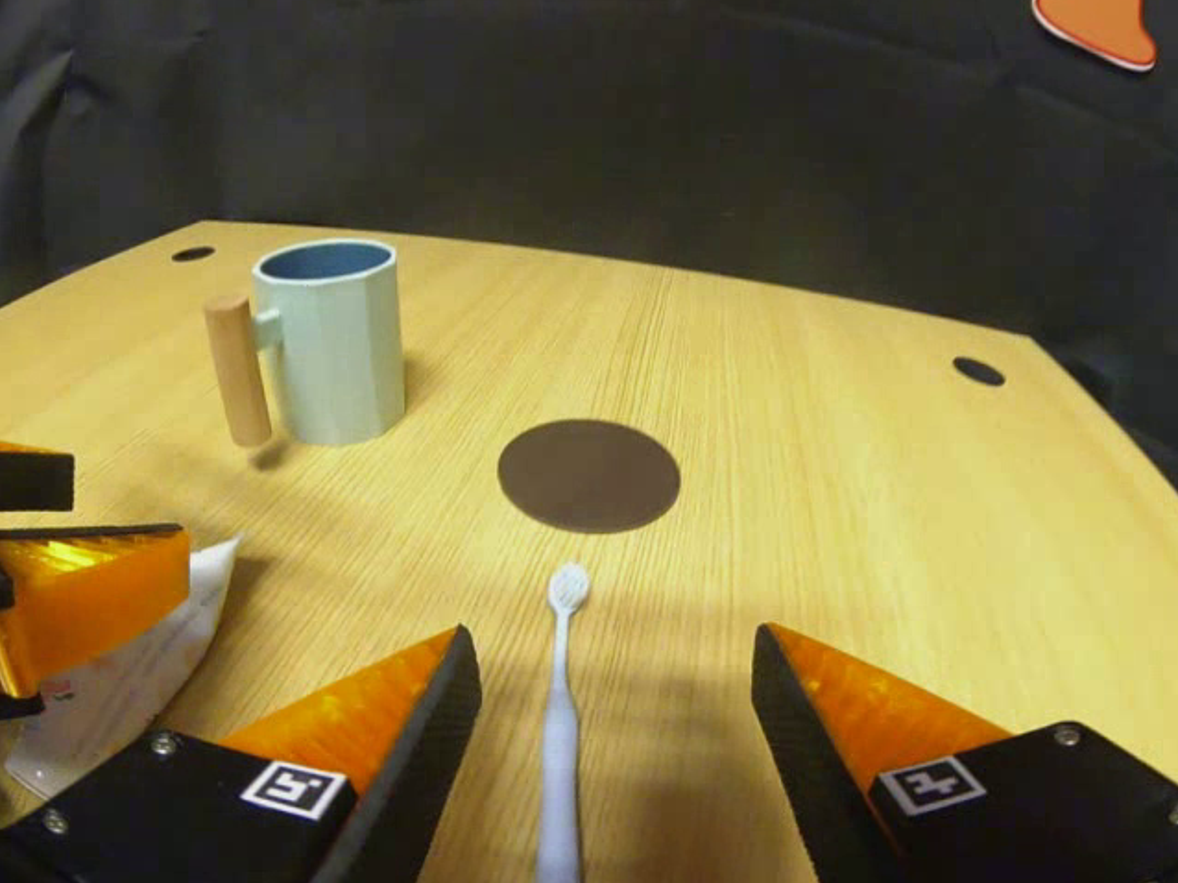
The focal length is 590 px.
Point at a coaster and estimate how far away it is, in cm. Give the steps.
Location: (588, 477)
Edges: (499, 476), (680, 476)
Apparent size = 680 - 499 = 181 px
Physical size: about 8.1 cm
Depth = focal length * physical size / apparent size = 590 * 8.1 / 181 = 26.4 cm
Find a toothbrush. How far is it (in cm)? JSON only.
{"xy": [560, 760], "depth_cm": 13.7}
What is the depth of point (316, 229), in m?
0.592
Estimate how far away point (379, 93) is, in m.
0.500
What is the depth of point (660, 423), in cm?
30.7
